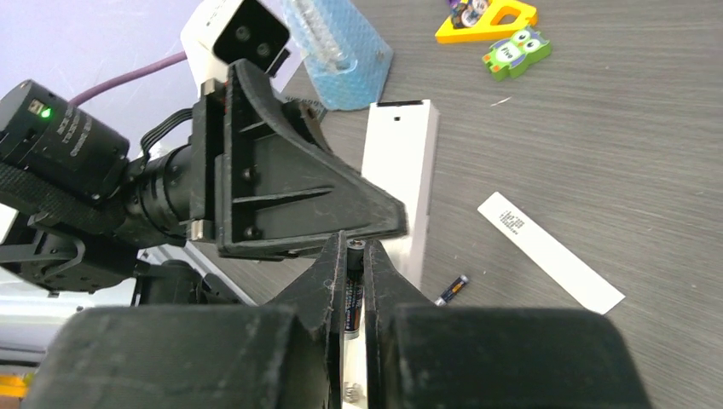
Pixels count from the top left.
Between pixel (252, 131) and pixel (602, 25), the object deeper in the scene is pixel (602, 25).
In this photo, of pixel (381, 121) and pixel (411, 95), the one closer to the camera is pixel (381, 121).
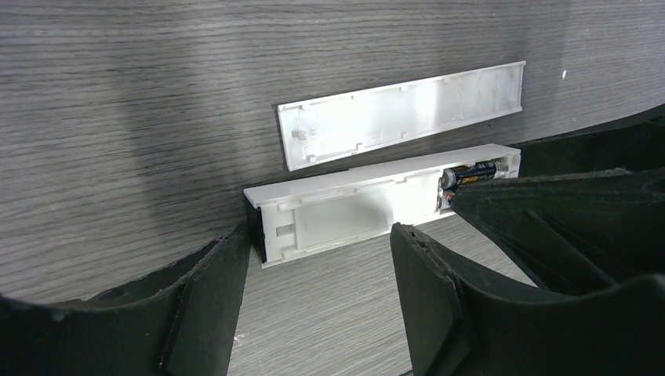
Between pixel (322, 113) and pixel (550, 102), the object deeper in the scene is pixel (550, 102).
In this photo, of pixel (296, 287) and pixel (223, 319), the one closer to the camera is pixel (223, 319).
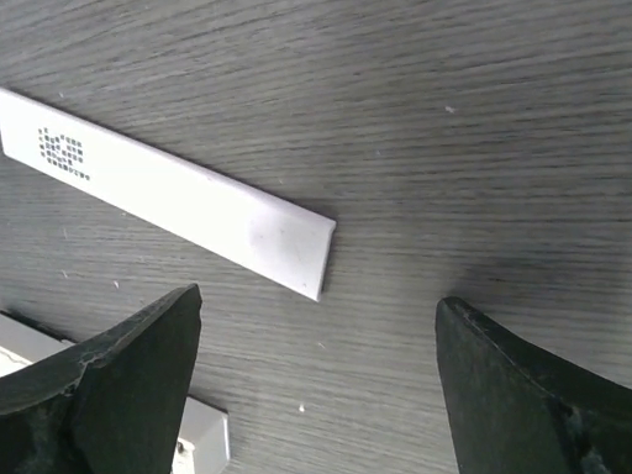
Between pixel (120, 104) and pixel (170, 336), the object deeper in the scene is pixel (120, 104).
In this photo, of pixel (419, 6) and pixel (353, 452), the one closer to the camera is pixel (419, 6).
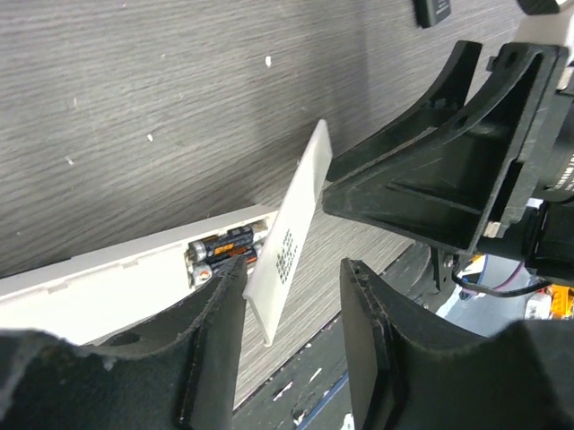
Between pixel (249, 401) and pixel (30, 157), the object deeper in the scene is pixel (249, 401).
In this photo, of pixel (279, 333) and pixel (133, 182), the one closer to the camera is pixel (133, 182).
